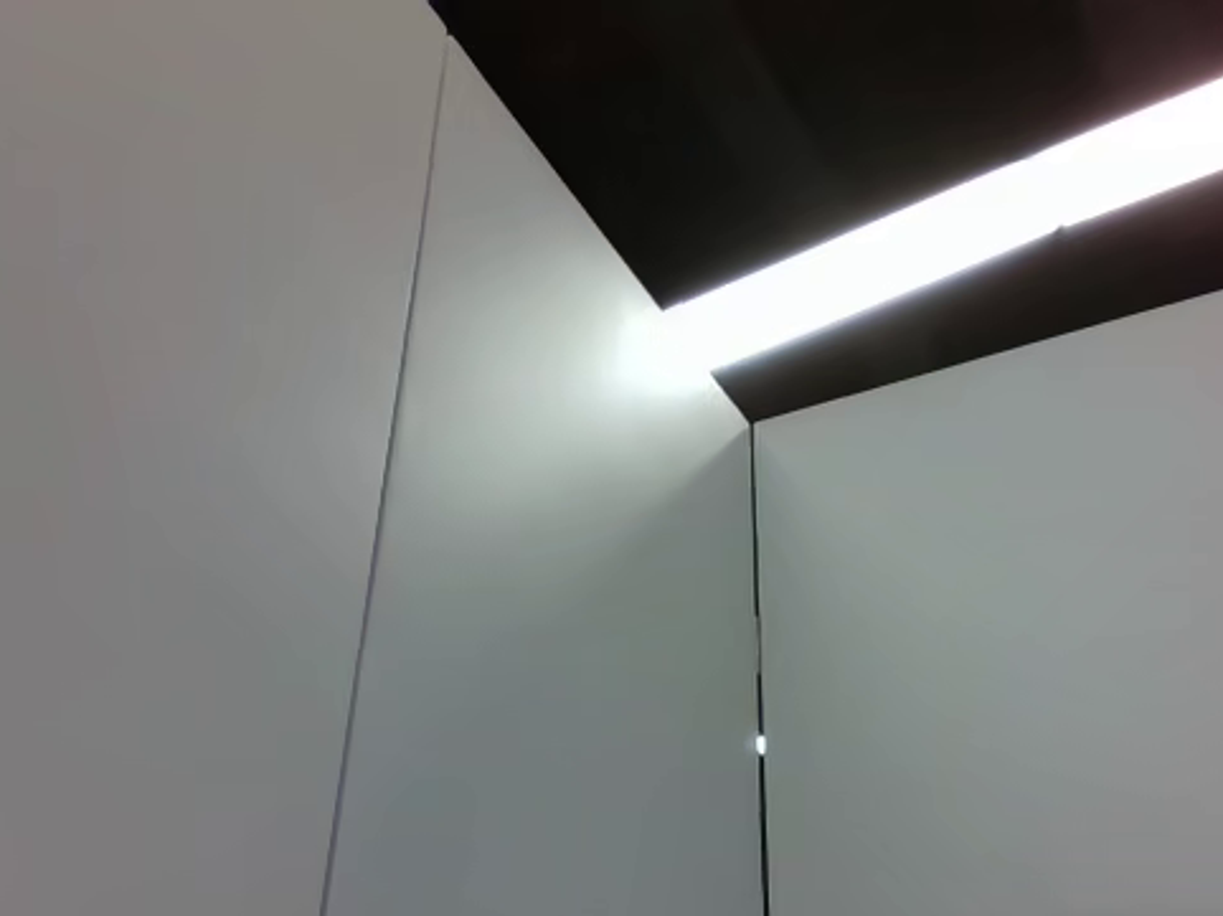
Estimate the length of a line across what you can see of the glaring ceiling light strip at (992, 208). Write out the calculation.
Actual span: about 14.6 cm
Opposite edges: (980, 179), (1010, 252)
Span in pixels = sqrt((1010 - 980)^2 + (252 - 179)^2) = 79 px
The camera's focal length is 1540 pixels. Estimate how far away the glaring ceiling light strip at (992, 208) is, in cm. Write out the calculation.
Distance = focal length * actual span / span in pixels = 1540 * 14.6 / 79 = 284.6 cm
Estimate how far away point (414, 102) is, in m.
0.817
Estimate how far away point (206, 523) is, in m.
0.596
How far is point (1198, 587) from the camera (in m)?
0.920
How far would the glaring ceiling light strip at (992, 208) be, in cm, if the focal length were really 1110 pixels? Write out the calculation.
Distance = focal length * actual span / span in pixels = 1110 * 14.6 / 79 = 205.1 cm
